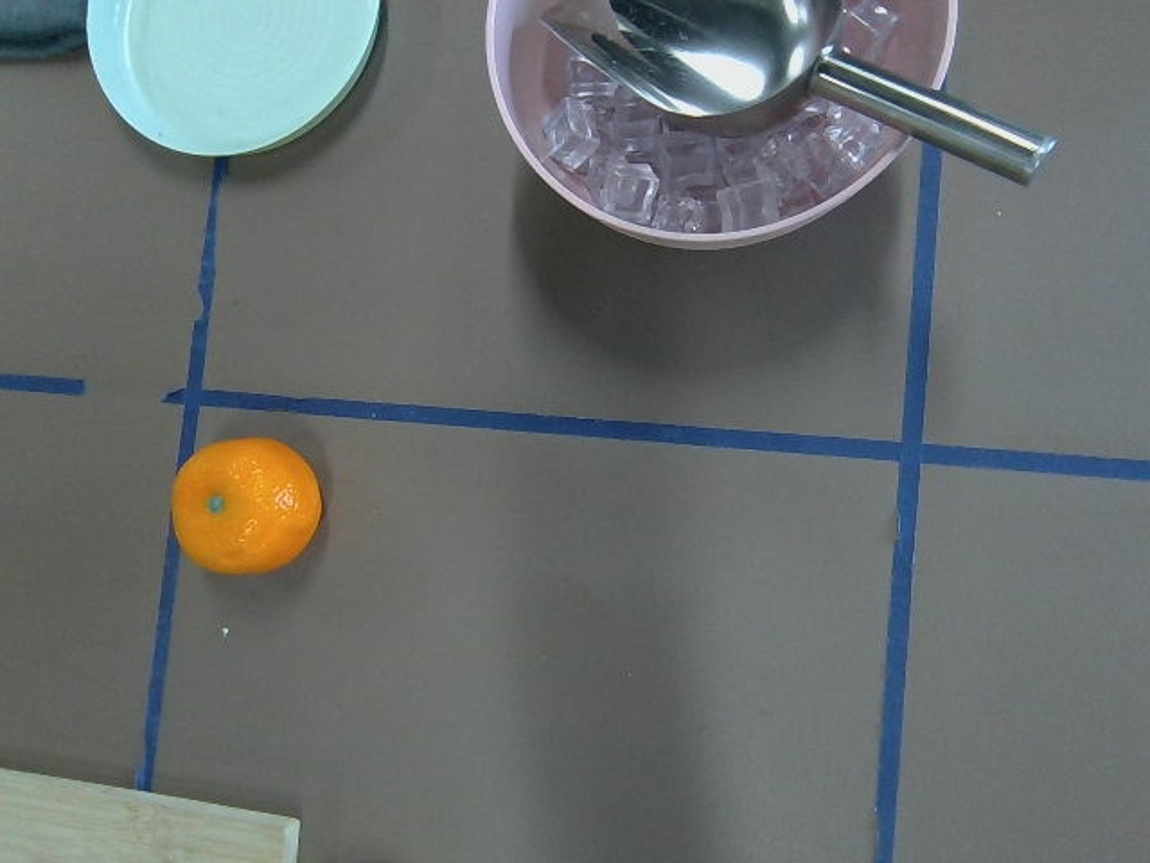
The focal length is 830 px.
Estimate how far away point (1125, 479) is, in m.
0.404
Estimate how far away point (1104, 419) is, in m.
0.407
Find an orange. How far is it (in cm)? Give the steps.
Position in the image: (245, 495)
Edge pixels: (247, 439), (247, 574)
Size in pixels = 574 - 439 = 135 px
Real size ≈ 7.0 cm
Depth = focal length × real size / size in pixels = 830 × 7.0 / 135 = 43.0 cm
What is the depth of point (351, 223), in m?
0.480
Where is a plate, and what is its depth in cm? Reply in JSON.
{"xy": [209, 76], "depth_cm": 49.9}
